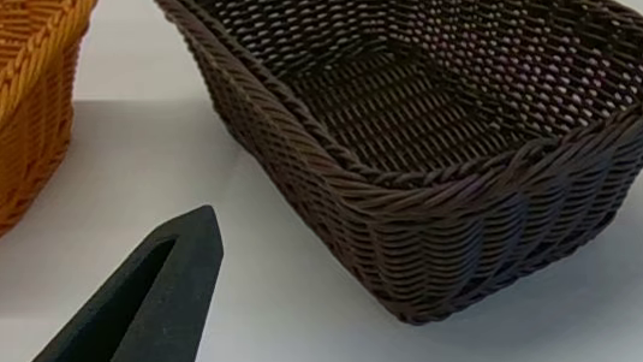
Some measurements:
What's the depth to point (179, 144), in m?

I'd estimate 0.527 m.

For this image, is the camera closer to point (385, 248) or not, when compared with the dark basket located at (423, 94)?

Yep

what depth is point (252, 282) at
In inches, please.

About 16.0 in from the camera.

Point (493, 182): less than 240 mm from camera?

Nope

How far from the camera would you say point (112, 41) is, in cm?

Somewhere near 67.4 cm.

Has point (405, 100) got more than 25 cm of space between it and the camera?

Yep

